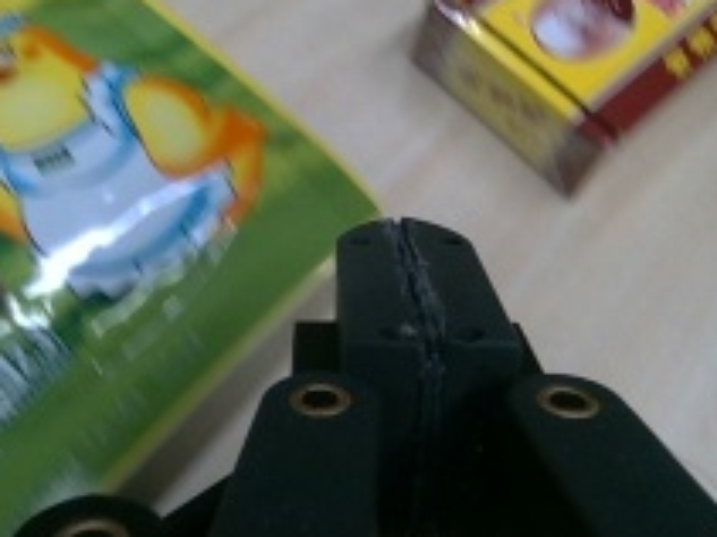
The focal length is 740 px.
Input: Please tell me the depth of point (49,5) as seen from the camera. Reply in plain English.
Output: Point (49,5) sits 7.0 inches from the camera.
Input: Tell me how far into the scene point (650,107) sits, measured from the camera. Reply in plain English.
Output: Point (650,107) sits 6.9 inches from the camera.
Input: Depth of point (671,412) from the viewer? Reply in plain English.
Output: The z-distance from the camera to point (671,412) is 6.6 inches.
Input: Estimate depth: point (667,327). Reply in plain English.
Output: Seen from the camera, point (667,327) lies at a depth of 7.0 inches.
Input: Would you say point (124,365) is behind point (96,59), depth-wise, from the camera's view?
Output: no
